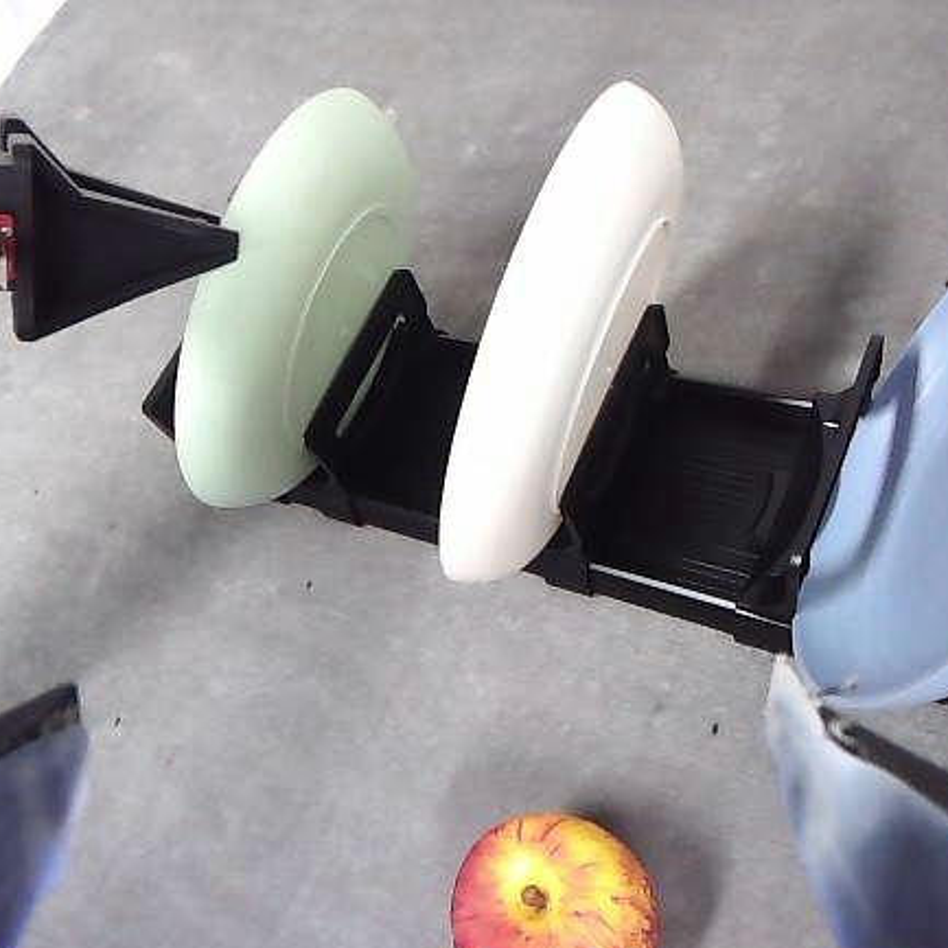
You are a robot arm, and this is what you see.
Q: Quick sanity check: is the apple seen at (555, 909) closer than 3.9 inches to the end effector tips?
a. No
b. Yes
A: a.
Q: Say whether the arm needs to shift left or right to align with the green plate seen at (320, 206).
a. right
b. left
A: b.
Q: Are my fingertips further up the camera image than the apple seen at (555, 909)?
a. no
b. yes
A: b.
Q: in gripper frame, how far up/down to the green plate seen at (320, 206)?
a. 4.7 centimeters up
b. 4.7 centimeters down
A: a.
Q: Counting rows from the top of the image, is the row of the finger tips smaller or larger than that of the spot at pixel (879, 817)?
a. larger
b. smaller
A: b.
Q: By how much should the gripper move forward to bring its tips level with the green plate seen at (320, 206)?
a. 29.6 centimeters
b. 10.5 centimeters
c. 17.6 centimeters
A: a.
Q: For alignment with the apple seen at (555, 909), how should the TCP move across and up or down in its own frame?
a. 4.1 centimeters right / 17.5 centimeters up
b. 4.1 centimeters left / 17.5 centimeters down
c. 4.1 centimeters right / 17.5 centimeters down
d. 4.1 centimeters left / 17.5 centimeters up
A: c.
